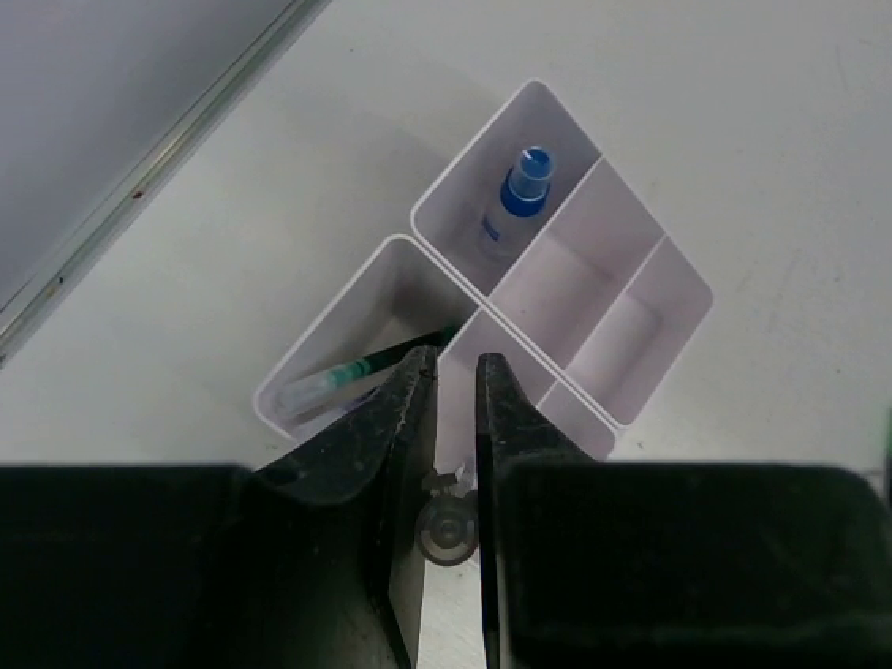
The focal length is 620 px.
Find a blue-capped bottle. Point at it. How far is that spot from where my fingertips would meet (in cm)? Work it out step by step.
Where the fingertips would meet: pixel (459, 365), depth ≈ 14.9 cm
Blue-capped bottle: pixel (513, 219), depth ≈ 31.5 cm
Ahead = object depth - fingertip depth = 31.5 - 14.9 = 16.6 cm
Right of the fingertips ≈ 2.1 cm
Down from the fingertips ≈ -5.5 cm
Straight-line distance = √(ahead² + right² + down²) = √(16.6² + 2.1² + (-5.5)²) = 17.6 cm
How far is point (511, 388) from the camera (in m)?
0.116
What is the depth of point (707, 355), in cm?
40.7
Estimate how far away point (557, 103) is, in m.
0.292
